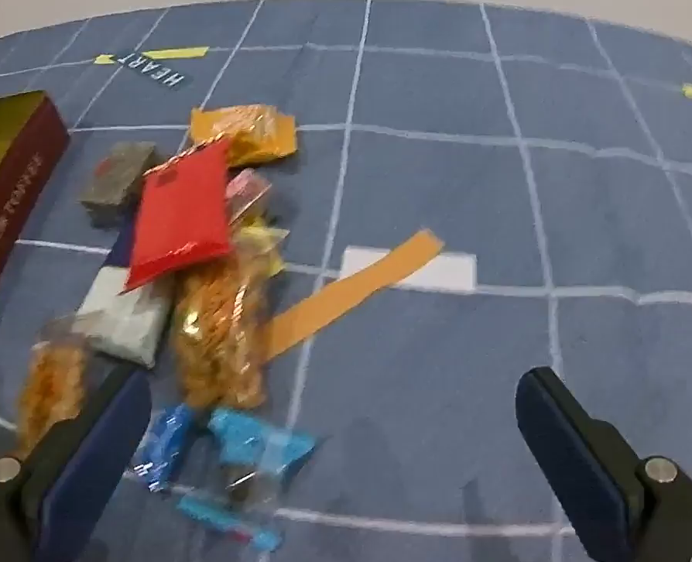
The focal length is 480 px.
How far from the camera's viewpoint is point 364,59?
1.357 ft

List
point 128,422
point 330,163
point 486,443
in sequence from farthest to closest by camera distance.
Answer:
point 330,163 > point 486,443 > point 128,422

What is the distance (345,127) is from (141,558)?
31.1cm

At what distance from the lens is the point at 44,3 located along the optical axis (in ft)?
1.610

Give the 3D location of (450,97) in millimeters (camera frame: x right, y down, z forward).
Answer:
(91, -154, 378)

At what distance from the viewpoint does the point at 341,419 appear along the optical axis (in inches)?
8.38

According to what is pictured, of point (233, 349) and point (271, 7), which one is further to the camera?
point (271, 7)

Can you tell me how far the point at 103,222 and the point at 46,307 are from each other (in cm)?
6.7

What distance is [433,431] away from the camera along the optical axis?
21.0 centimetres

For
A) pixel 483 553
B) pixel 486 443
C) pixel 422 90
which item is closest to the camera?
pixel 483 553

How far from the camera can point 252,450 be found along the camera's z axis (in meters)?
0.198

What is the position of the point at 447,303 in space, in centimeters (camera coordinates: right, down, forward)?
(5.4, 1.3, 25.3)

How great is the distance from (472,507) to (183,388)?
14.1 centimetres

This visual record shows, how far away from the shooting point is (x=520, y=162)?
327mm

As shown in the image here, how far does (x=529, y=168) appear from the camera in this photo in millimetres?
324

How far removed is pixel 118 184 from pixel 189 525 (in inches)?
7.99

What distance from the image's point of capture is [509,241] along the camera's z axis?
0.918 feet

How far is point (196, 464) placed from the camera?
19.6 cm

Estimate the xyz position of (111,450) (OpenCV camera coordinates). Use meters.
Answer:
(-0.046, 0.035, 0.083)

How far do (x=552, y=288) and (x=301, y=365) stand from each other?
0.486 feet

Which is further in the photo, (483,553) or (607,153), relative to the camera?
(607,153)

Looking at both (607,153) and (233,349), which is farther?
(607,153)

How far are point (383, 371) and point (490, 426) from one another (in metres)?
0.059
